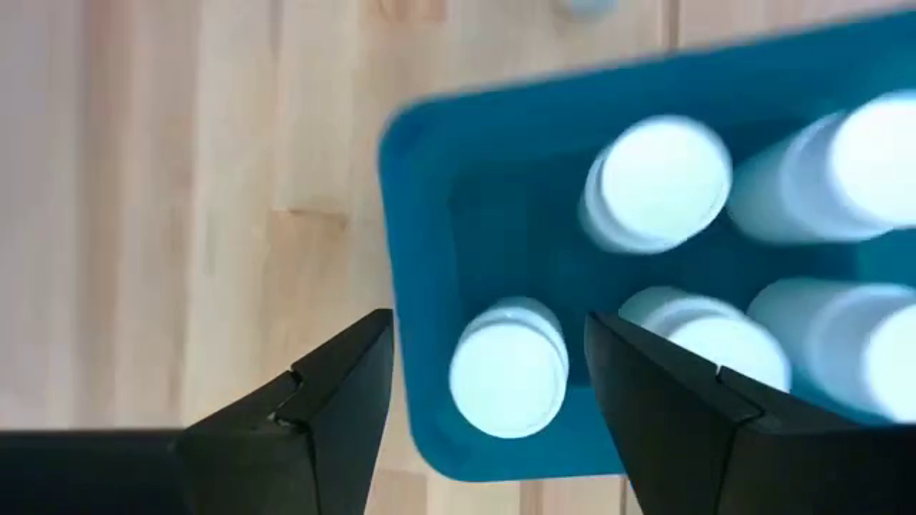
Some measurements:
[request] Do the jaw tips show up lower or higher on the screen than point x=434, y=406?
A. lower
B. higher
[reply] B
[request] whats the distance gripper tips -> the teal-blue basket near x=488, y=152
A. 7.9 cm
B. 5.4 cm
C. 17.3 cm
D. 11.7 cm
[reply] D
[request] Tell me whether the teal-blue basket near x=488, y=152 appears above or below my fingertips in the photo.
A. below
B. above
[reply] B
